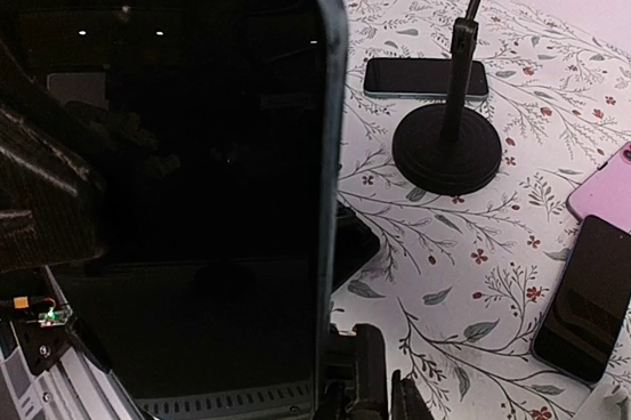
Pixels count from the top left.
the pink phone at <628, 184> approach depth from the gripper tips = 10 inches
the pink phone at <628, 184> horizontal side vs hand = right
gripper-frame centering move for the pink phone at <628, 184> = 11 inches right, 2 inches down
